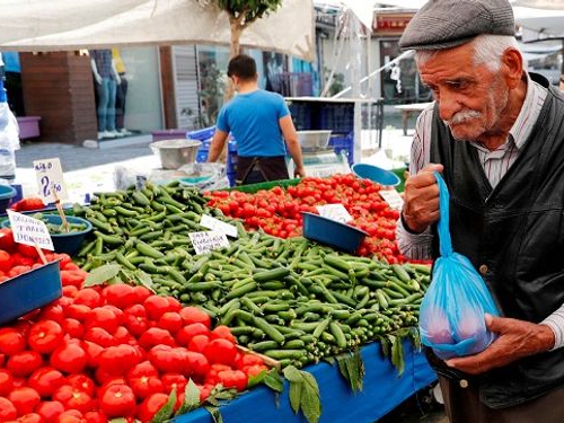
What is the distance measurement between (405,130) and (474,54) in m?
18.7

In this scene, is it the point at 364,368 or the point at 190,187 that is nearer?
the point at 364,368

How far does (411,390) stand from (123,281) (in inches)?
66.8

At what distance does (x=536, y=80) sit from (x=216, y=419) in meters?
1.65

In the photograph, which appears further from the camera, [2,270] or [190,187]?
[190,187]

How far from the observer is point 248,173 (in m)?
7.09

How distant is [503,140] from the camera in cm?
193

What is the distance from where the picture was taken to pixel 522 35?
53.6 ft

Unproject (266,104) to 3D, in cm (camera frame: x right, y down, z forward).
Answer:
(-15, -103, 674)

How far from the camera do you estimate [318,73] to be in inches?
1072

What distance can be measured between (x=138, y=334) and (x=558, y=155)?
1.88 meters

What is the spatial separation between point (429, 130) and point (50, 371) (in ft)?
5.20

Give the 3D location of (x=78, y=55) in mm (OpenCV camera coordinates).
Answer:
(-4454, -3405, 15254)

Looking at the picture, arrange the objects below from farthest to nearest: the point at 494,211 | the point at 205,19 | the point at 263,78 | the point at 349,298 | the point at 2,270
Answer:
the point at 263,78 > the point at 205,19 > the point at 349,298 > the point at 2,270 > the point at 494,211

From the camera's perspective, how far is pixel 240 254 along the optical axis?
13.7ft

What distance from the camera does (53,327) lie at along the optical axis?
2.62 meters

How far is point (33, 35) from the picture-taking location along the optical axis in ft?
16.5

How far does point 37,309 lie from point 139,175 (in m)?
3.53

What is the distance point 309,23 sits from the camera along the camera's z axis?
759 cm

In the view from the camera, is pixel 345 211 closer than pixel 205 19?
Yes

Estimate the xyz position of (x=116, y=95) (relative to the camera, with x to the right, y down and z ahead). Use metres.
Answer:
(-4.04, -2.84, 17.06)

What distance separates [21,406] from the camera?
240 cm

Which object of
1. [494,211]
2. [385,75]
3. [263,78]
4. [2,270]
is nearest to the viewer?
[494,211]
